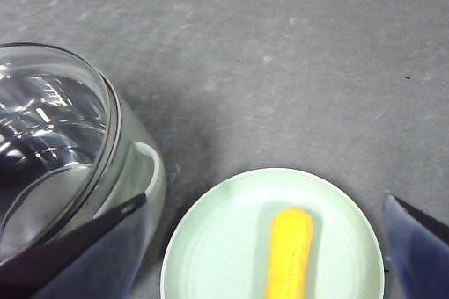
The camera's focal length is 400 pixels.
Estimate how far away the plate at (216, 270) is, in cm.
36.9
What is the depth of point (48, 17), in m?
0.67
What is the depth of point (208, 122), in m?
0.50
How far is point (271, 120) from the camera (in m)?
0.49
